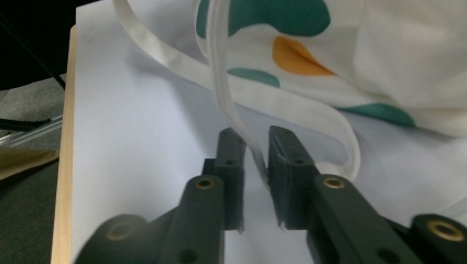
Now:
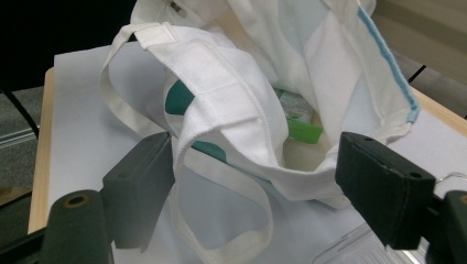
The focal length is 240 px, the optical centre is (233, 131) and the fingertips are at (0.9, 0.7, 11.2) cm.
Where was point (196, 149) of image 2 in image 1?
[240, 76]
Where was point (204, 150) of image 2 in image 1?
[250, 75]
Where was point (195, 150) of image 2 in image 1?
[239, 78]
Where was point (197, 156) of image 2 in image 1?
[242, 86]
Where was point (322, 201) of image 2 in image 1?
[429, 129]
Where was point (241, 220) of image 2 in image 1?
[310, 152]
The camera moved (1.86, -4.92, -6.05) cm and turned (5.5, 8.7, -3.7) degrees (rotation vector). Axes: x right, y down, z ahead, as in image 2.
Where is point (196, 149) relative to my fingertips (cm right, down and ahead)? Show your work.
Same point in image 1: (240, 76)
Lens distortion: small
Without the rotation = (240, 76) rotated by (-5.5, -8.7, 3.7) degrees = (206, 99)
Shift in y = 99 − 149 = -50 px
Pixels from centre = 99 − 131 = -32 px
Depth = (focal length × move down − pixels from centre × move ahead) / shift = (240 × (-4.92) − (-32) × (-6.05)) / (-50) = (-1180.8 − 193.6) / (-50) = -1374.4 / (-50) = 27.5 cm
Right of the camera = (x − centre x) × depth / focal length = (196 − 233) × 27.5 / 240 = -4.2 cm
Down from the camera = (y − centre y) × depth / focal length = (149 − 131) × 27.5 / 240 = 2.1 cm
From the fingertips = (right, down, depth) − fingertips = (-4.2, 2.1, 27.5) − (0.9, 0.7, 11.2) = (-5.1, 1.4, 16.3) cm
Would closing now pinch that exact spot? no
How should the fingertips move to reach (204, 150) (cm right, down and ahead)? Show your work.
Same point in image 1: (250, 75)
Lens distortion: small
Without the rotation = (250, 75) rotated by (-5.5, -8.7, 3.7) degrees = (216, 99)
Shift in y = 99 − 150 = -51 px
Pixels from centre = 99 − 131 = -32 px
Depth = (focal length × move down − pixels from centre × move ahead) / shift = (240 × (-4.92) − (-32) × (-6.05)) / (-51) = (-1180.8 − 193.6) / (-51) = -1374.4 / (-51) = 26.9 cm
Right of the camera = (x − centre x) × depth / focal length = (204 − 233) × 26.9 / 240 = -3.3 cm
Down from the camera = (y − centre y) × depth / focal length = (150 − 131) × 26.9 / 240 = 2.1 cm
From the fingertips = (right, down, depth) − fingertips = (-3.3, 2.1, 26.9) − (0.9, 0.7, 11.2) = (-4.2, 1.4, 15.7) cm
Would closing now pinch that exact spot? no
